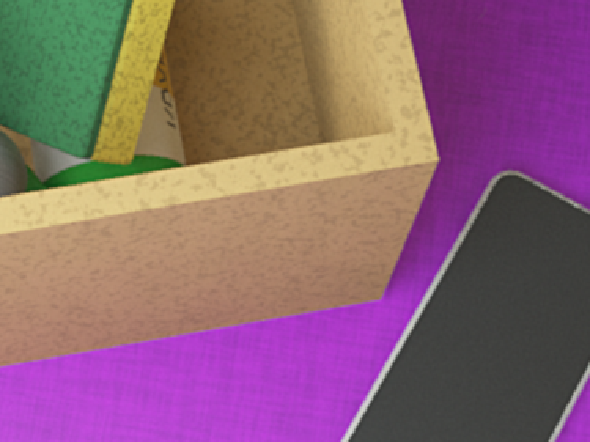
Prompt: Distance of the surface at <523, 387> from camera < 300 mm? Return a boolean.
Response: false

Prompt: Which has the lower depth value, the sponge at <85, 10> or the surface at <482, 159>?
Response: the sponge at <85, 10>

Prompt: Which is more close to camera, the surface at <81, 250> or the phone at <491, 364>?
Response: the surface at <81, 250>

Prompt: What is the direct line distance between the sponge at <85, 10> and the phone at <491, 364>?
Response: about 222 mm

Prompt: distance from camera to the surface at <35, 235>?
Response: about 406 mm

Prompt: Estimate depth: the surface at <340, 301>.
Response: about 563 mm

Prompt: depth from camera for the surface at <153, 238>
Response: about 432 mm

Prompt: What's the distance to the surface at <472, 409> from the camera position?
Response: about 553 mm

